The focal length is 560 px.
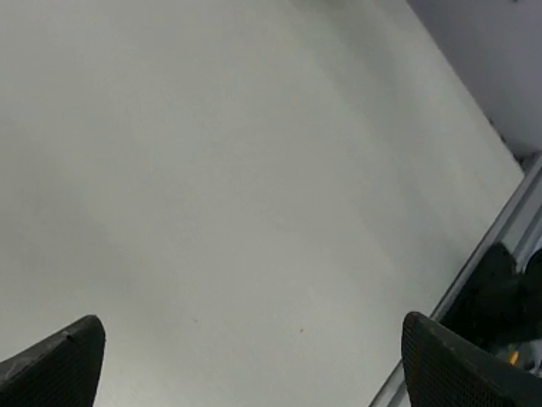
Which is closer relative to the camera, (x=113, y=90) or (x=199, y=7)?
(x=113, y=90)

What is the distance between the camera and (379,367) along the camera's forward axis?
491 millimetres

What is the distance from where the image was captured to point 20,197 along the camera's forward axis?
371 mm

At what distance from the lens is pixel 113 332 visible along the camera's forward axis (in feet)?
1.224

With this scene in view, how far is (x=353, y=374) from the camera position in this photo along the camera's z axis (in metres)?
0.473

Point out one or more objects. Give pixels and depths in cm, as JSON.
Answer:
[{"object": "table", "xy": [252, 326], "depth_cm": 43.4}]

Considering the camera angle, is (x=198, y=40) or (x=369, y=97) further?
(x=369, y=97)

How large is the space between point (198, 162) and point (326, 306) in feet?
0.540

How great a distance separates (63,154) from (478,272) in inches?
17.10

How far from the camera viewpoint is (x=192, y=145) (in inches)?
18.19

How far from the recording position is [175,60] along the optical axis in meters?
0.483

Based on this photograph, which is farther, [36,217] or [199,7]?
[199,7]

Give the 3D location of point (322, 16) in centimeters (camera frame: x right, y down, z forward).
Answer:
(5.3, -19.6, 61.0)

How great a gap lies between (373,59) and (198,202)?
299 millimetres

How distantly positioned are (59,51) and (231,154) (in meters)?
0.155

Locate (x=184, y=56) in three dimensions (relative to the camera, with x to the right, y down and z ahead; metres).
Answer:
(-0.075, -0.125, 0.489)

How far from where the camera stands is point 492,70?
765 mm

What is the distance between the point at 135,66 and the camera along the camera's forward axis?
0.459m
